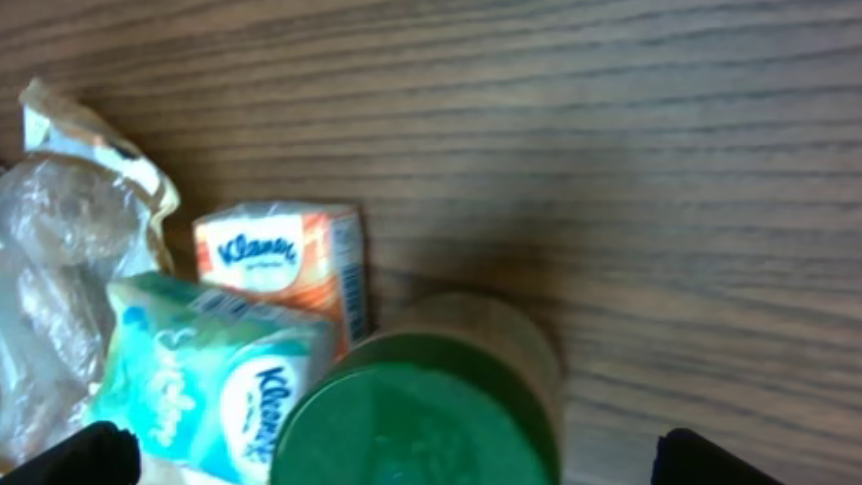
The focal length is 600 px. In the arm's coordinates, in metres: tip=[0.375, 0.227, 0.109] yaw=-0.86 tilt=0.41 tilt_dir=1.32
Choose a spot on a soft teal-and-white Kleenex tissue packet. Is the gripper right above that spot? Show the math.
Soft teal-and-white Kleenex tissue packet: at (217, 357)
Where the gripper would land: (443, 389)
Offset right in the picture ~ -0.070 m
Offset up in the picture ~ -0.007 m (measured in the arm's xy plane; from this camera angle, the point appears above the landing spot)
Picture right, in the arm's axes = (cos(yaw), sin(yaw)) = (cos(-0.86), sin(-0.86)) = (0.652, -0.758)
Picture up, in the arm's axes = (-sin(yaw), cos(yaw)) = (0.758, 0.652)
Move = offset right * picture right + offset up * picture up = -0.070 * (0.652, -0.758) + (-0.007) * (0.758, 0.652) = (-0.051, 0.048) m
Target = tip + move = (0.375, 0.227) + (-0.051, 0.048) = (0.324, 0.275) m
Length of the move = sqrt((-0.051)**2 + 0.048**2) = 0.070 m
Lined up (within 0.02 m)? 0.070 >= 0.02, so no
